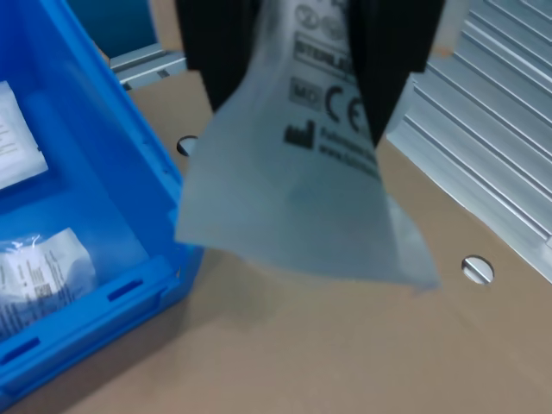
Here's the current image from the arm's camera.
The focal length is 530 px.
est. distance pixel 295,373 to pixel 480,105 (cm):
33.9
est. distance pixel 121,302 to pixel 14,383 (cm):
6.5
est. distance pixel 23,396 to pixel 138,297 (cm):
9.0
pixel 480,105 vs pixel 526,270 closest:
pixel 526,270
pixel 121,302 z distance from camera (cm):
29.7
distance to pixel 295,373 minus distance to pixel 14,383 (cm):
6.5
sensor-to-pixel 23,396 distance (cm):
31.1
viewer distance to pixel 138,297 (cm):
30.2
